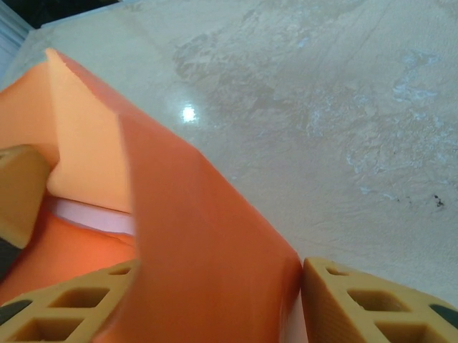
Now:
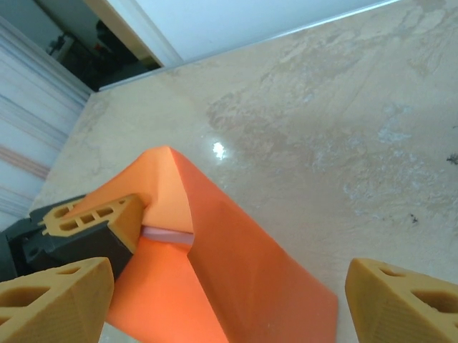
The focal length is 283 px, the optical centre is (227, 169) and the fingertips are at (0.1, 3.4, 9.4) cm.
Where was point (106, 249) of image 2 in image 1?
out of view
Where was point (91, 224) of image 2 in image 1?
out of view
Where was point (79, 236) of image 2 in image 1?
out of view
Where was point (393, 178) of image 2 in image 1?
[413, 147]
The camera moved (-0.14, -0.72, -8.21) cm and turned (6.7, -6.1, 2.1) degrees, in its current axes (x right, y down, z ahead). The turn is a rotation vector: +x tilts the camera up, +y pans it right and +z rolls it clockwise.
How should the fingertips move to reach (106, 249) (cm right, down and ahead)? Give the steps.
Same point in image 1: out of view, so can't triangulate
Estimated depth ≈ 18.2 cm
Right of the camera = (x − centre x) × depth ÷ focal length = (106 − 227) × 18.2 ÷ 283 = -7.8 cm
Down from the camera = (y − centre y) × depth ÷ focal length = (249 − 169) × 18.2 ÷ 283 = 5.1 cm
From the fingertips = (right, down, depth) − fingertips = (-7.8, 5.1, 18.2) − (0.1, 3.4, 9.4) = (-7.9, 1.7, 8.8) cm
If I closed now, would that point be between the fingertips? no
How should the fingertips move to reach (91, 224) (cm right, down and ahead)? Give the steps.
Same point in image 1: out of view, so can't triangulate
Estimated depth ≈ 18.2 cm
Right of the camera = (x − centre x) × depth ÷ focal length = (91 − 227) × 18.2 ÷ 283 = -8.7 cm
Down from the camera = (y − centre y) × depth ÷ focal length = (224 − 169) × 18.2 ÷ 283 = 3.5 cm
From the fingertips = (right, down, depth) − fingertips = (-8.7, 3.5, 18.2) − (0.1, 3.4, 9.4) = (-8.8, 0.1, 8.8) cm
If I closed now, would that point be between the fingertips? no
